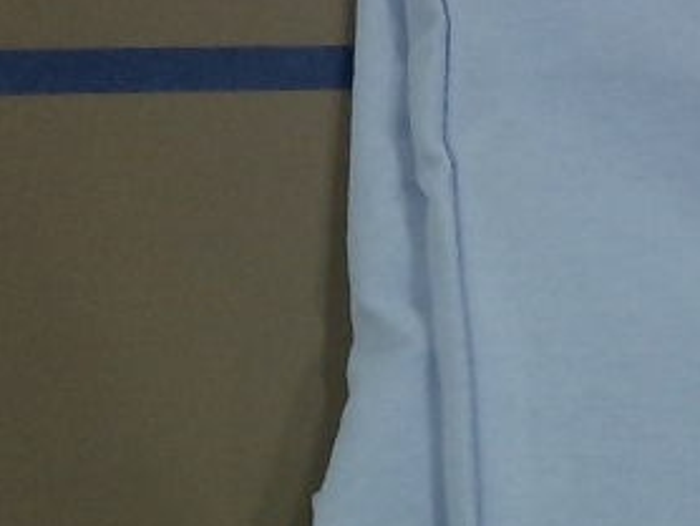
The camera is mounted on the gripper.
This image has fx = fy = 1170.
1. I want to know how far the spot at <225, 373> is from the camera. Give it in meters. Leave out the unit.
0.211
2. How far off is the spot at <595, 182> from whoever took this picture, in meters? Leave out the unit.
0.230
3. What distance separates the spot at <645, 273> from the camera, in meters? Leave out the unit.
0.223
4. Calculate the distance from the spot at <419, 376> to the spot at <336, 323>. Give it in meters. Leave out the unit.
0.019
